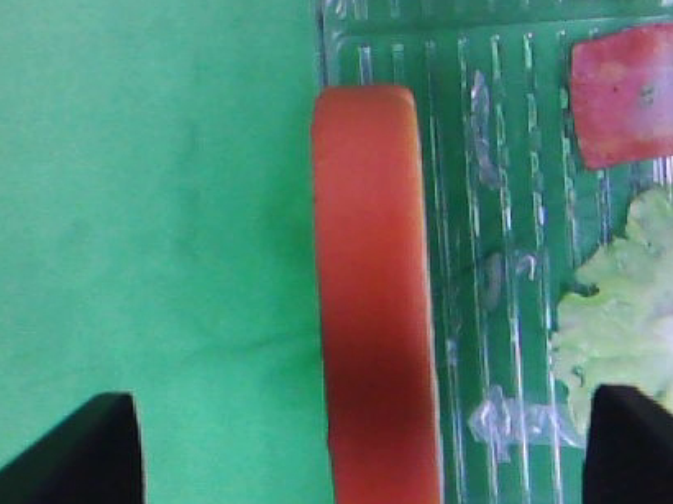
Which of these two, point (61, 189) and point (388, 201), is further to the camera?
point (61, 189)

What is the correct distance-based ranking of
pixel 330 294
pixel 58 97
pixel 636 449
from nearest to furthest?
pixel 636 449, pixel 330 294, pixel 58 97

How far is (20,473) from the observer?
0.094 meters

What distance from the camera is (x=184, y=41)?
26.2cm

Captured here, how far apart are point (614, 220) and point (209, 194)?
0.136m

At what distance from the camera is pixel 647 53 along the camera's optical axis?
10.39 inches

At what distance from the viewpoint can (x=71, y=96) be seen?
0.860ft

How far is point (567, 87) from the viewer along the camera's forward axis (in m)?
0.268

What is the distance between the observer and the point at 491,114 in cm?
26.8

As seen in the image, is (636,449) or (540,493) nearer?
(636,449)

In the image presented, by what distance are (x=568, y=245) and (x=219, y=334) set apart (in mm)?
121

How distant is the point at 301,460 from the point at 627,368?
0.114 metres

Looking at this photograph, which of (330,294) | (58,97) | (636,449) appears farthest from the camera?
(58,97)

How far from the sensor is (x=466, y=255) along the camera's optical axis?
0.271 metres

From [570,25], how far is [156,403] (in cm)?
18.5

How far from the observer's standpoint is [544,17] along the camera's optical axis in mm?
266

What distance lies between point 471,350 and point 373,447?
140 mm

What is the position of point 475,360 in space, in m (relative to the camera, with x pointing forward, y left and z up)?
(0.274, -0.047, -0.037)

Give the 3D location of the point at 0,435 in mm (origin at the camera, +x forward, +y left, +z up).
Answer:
(270, 109, -60)

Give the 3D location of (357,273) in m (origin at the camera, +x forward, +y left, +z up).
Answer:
(0.137, -0.003, -0.004)

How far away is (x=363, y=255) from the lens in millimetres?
138

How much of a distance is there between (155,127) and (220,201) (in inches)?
1.25

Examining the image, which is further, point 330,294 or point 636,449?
point 330,294
